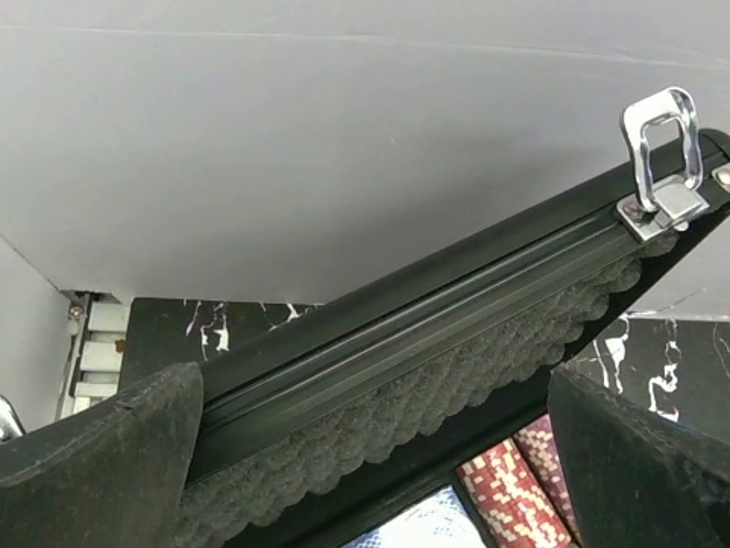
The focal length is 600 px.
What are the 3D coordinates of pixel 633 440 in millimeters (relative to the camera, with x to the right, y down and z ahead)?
(45, 28, 97)

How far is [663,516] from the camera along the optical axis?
0.086m

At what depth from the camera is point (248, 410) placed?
152 mm

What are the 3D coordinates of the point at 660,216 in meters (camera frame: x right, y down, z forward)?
(0.089, -0.017, 0.176)

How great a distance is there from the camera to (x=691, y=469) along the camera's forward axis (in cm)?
8.0

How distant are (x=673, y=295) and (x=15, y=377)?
0.442 m

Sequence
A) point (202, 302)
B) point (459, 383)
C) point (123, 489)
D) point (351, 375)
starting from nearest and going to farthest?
point (123, 489) → point (351, 375) → point (459, 383) → point (202, 302)

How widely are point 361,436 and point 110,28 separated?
19.4 cm

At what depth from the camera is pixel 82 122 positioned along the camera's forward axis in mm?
261

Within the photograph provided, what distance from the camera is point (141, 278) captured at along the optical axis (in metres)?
0.399

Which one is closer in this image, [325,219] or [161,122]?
[161,122]

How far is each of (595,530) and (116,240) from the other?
0.317 m

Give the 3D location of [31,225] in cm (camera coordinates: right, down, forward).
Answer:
(-18.8, -2.7, 33.9)

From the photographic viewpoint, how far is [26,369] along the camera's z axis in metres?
0.381

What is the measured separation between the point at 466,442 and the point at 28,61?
0.288 m

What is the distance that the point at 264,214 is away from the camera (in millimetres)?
326

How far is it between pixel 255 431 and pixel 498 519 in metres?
0.233

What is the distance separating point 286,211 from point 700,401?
1.061 feet

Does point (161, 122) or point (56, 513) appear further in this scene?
point (161, 122)

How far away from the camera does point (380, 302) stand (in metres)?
0.167

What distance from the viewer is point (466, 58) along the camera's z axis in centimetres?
22.8

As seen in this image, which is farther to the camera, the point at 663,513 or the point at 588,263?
the point at 588,263

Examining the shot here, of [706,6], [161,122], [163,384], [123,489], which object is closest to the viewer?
[123,489]
